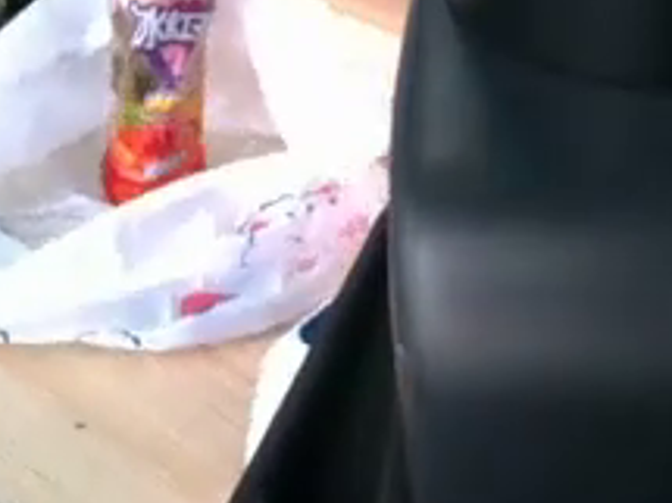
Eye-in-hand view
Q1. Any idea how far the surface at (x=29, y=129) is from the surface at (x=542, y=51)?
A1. Somewhere around 0.60 meters.

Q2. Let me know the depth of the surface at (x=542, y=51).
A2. 0.06 meters from the camera.

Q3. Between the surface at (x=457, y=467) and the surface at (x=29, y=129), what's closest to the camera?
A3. The surface at (x=457, y=467) is in front.

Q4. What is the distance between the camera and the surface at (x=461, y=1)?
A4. 0.06 meters.

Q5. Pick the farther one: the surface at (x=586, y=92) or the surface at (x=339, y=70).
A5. That would be the surface at (x=339, y=70).

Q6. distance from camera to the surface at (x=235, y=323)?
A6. Roughly 0.48 meters.

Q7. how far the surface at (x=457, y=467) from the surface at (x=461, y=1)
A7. Somewhere around 0.03 meters.

